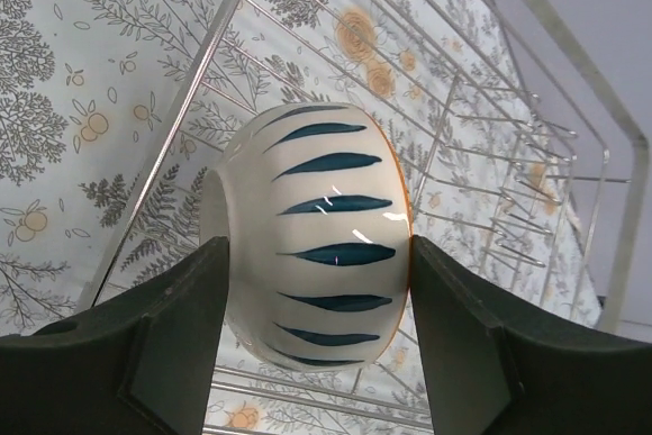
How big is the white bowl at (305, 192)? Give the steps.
Real size ≈ 9.3 cm
Edge pixels: (305, 103), (305, 370)
Apparent size = 370 - 103 = 267 px
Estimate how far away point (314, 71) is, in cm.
32.2
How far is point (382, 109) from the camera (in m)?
0.361
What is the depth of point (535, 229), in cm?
49.7
